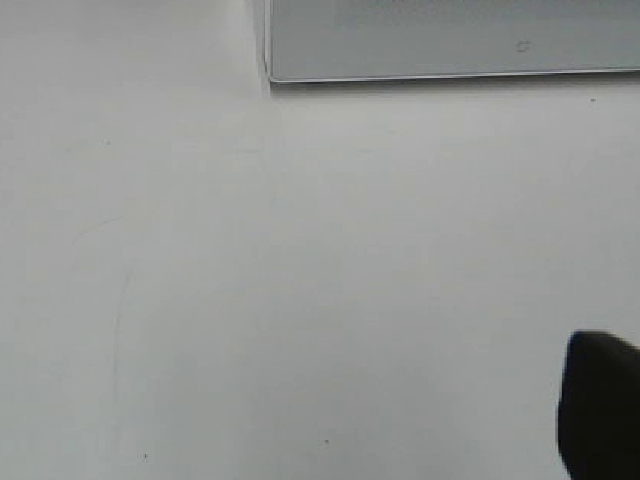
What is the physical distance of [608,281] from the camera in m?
0.461

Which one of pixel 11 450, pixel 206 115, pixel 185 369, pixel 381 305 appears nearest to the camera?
pixel 11 450

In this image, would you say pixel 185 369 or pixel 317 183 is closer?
pixel 185 369

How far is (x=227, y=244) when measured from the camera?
18.16 inches

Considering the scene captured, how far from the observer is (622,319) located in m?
0.444

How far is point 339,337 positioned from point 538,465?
11.9 cm

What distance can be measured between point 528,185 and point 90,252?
0.284 m

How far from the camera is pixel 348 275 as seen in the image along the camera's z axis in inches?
17.81

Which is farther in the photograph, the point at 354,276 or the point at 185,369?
the point at 354,276

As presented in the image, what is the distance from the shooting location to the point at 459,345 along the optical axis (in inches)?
16.83

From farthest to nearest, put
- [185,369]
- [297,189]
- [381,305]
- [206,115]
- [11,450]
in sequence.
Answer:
[206,115]
[297,189]
[381,305]
[185,369]
[11,450]

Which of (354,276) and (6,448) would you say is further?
(354,276)

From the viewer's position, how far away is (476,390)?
41.1cm

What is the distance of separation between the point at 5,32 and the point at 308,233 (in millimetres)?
308

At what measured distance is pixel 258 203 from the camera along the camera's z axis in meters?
0.484

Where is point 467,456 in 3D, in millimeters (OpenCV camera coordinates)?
(73, 108, 388)

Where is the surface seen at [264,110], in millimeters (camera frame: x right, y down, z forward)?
(-40, -93, 538)

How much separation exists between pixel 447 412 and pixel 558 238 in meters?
0.144

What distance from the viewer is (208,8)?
611mm

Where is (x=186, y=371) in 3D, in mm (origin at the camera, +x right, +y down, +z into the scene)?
(-72, 71, 406)

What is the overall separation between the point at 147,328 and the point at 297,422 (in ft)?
0.331

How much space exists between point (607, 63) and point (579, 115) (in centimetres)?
4.7

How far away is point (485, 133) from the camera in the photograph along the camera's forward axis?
534mm
